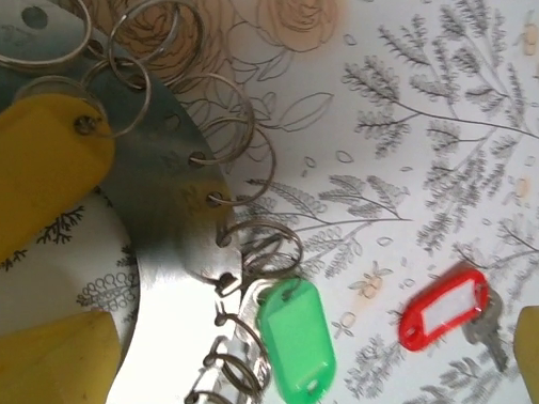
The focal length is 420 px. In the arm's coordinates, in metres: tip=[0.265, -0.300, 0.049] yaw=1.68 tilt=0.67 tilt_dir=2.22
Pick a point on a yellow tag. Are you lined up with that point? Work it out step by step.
Yellow tag: pixel (27, 175)
Where the gripper would land if lowered vertically: (248, 281)
Gap right in the image ≈ -0.051 m
Gap up in the image ≈ 0.036 m
Image right, in the arm's axes = (cos(yaw), sin(yaw)) = (cos(1.68), sin(1.68)) = (-0.109, 0.994)
Image up, in the arm's axes = (-sin(yaw), cos(yaw)) = (-0.994, -0.109)
Move = gap right · image right + gap up · image up = -0.051 · (-0.109, 0.994) + 0.036 · (-0.994, -0.109) = (-0.030, -0.055) m
New position = tip + move = (0.265, -0.300) + (-0.030, -0.055) = (0.235, -0.355) m
Length of the move = √((-0.030)² + (-0.055)²) = 0.063 m
Lined up (within 0.02 m)? 0.063 ≥ 0.02, so no
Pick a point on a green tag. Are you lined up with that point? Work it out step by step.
Green tag: pixel (296, 342)
Where the gripper would land if lowered vertically: (248, 281)
Gap right in the image ≈ 0.014 m
Gap up in the image ≈ -0.023 m
Image right, in the arm's axes = (cos(yaw), sin(yaw)) = (cos(1.68), sin(1.68)) = (-0.109, 0.994)
Image up, in the arm's axes = (-sin(yaw), cos(yaw)) = (-0.994, -0.109)
Move = gap right · image right + gap up · image up = 0.014 · (-0.109, 0.994) + (-0.023) · (-0.994, -0.109) = (0.021, 0.016) m
New position = tip + move = (0.265, -0.300) + (0.021, 0.016) = (0.286, -0.284) m
Length of the move = √(0.021² + 0.016²) = 0.026 m
Lined up (within 0.02 m)? 0.026 ≥ 0.02, so no
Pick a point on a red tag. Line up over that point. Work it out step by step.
Red tag: pixel (443, 309)
Where the gripper would land if lowered vertically: (248, 281)
Gap right in the image ≈ 0.087 m
Gap up in the image ≈ -0.033 m
Image right, in the arm's axes = (cos(yaw), sin(yaw)) = (cos(1.68), sin(1.68)) = (-0.109, 0.994)
Image up, in the arm's axes = (-sin(yaw), cos(yaw)) = (-0.994, -0.109)
Move = gap right · image right + gap up · image up = 0.087 · (-0.109, 0.994) + (-0.033) · (-0.994, -0.109) = (0.023, 0.090) m
New position = tip + move = (0.265, -0.300) + (0.023, 0.090) = (0.288, -0.210) m
Length of the move = √(0.023² + 0.090²) = 0.093 m
Already lined up (within 0.02 m)? 0.093 ≥ 0.02, so no
